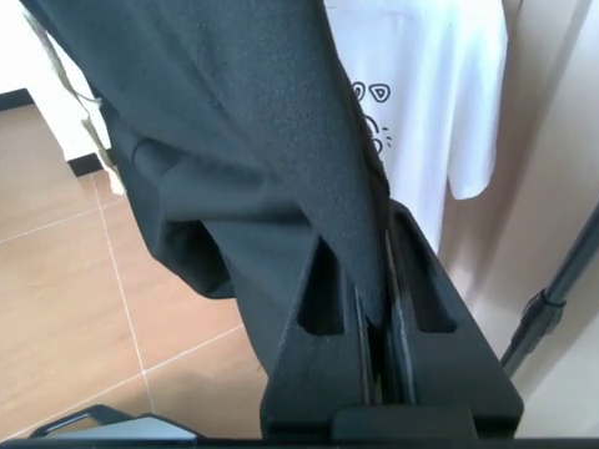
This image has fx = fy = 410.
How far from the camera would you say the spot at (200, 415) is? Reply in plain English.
The spot at (200, 415) appears at a camera distance of 3.7 feet.
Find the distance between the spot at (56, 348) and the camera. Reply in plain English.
Measured from the camera, the spot at (56, 348) is 4.2 feet away.
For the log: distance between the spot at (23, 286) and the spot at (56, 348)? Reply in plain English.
The real-world distance between the spot at (23, 286) and the spot at (56, 348) is approximately 1.0 feet.
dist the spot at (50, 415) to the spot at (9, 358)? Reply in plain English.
The 3D distance between the spot at (50, 415) and the spot at (9, 358) comes to 0.8 feet.
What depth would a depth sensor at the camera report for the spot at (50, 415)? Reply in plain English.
From the lens, the spot at (50, 415) is about 3.7 feet away.
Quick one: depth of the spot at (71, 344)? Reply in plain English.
The distance between the lens and the spot at (71, 344) is 4.2 feet.
